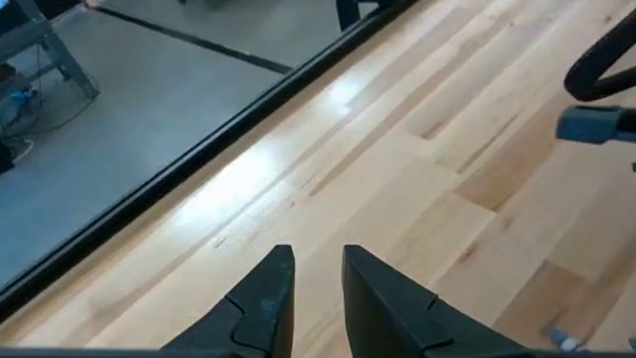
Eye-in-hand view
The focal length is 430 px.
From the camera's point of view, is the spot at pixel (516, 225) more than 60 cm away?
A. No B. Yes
A
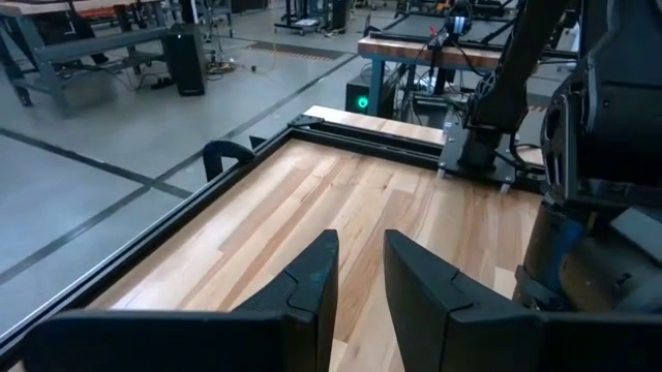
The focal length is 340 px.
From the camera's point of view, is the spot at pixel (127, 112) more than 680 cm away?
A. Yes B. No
B
